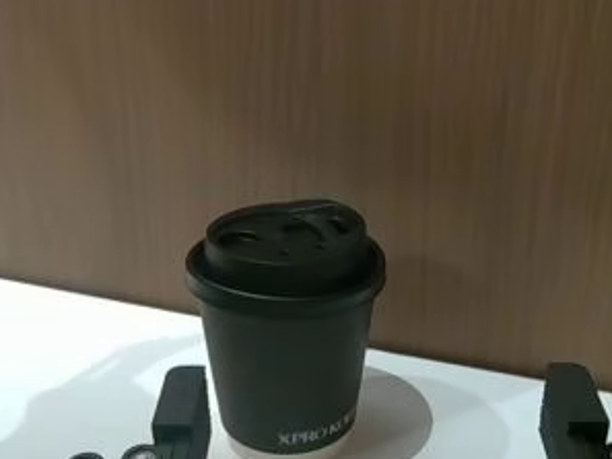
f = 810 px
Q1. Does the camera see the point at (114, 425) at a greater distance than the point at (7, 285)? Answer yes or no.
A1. no

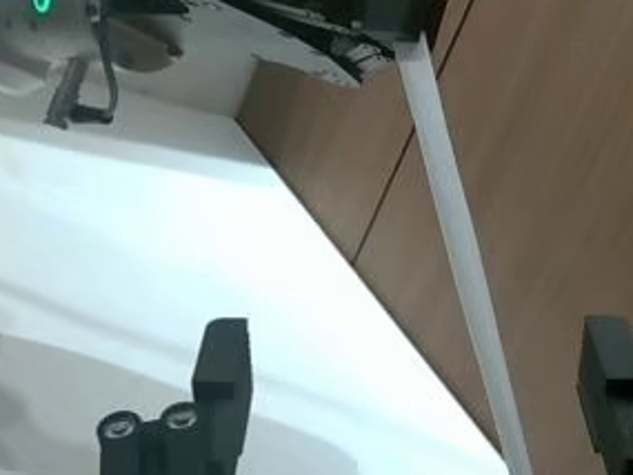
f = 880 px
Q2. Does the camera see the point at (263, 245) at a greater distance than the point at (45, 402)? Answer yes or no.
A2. yes

